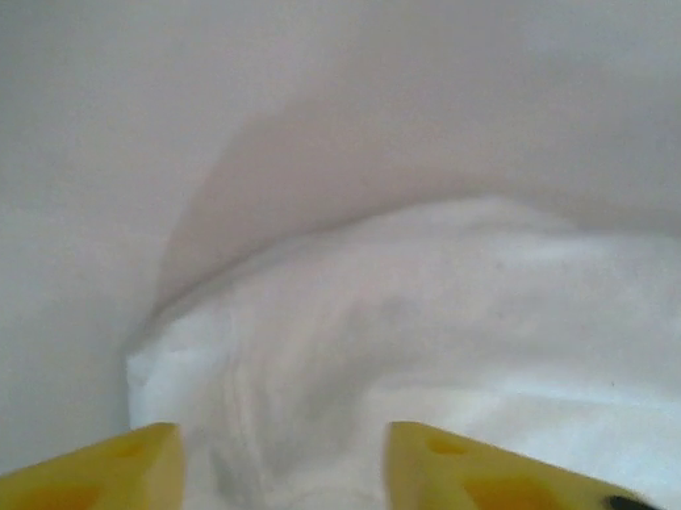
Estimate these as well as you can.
How far to the left or right of where the gripper is pointing is the white cloth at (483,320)?
Options: left by 89mm | right by 89mm
Answer:
right by 89mm
From the fingertips, how far forward (along the gripper axis) is the white cloth?
Options: 13mm | 27mm | 125mm | 58mm
Answer:
125mm
